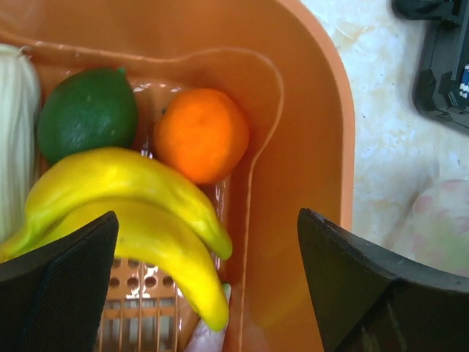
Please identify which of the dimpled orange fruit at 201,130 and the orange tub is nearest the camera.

The orange tub.

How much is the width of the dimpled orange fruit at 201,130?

64 mm.

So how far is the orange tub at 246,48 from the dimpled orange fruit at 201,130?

61 mm.

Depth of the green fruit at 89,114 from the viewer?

212 mm.

